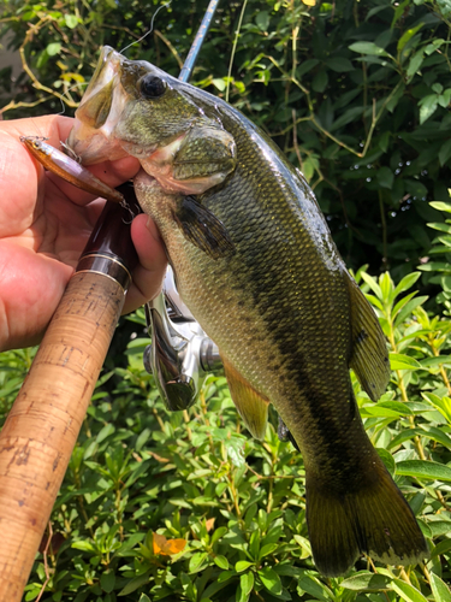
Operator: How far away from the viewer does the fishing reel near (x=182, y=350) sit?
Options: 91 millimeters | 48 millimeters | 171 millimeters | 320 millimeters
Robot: 320 millimeters
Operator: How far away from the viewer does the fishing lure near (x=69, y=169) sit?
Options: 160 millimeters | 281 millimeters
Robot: 281 millimeters
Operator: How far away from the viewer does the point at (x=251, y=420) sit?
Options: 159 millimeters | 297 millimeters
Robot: 297 millimeters
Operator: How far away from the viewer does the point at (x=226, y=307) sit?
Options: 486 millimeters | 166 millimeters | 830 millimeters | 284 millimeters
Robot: 284 millimeters
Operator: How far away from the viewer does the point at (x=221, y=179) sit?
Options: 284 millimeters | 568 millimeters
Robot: 284 millimeters
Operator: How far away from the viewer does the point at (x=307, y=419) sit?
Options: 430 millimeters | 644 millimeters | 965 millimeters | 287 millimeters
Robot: 287 millimeters
